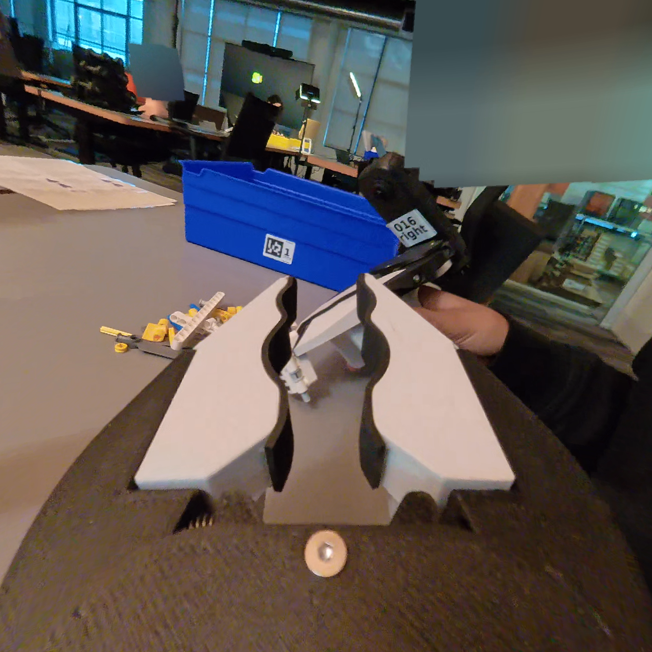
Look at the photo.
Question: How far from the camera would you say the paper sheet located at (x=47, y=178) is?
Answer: 56.6 centimeters.

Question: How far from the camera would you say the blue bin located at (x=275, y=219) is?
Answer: 43.5 centimeters.

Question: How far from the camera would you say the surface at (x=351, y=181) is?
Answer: 164.8 centimeters.

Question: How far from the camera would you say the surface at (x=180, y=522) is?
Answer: 5.9 centimeters.

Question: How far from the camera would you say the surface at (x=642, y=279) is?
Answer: 304.4 centimeters.

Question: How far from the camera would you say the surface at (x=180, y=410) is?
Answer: 7.8 centimeters.

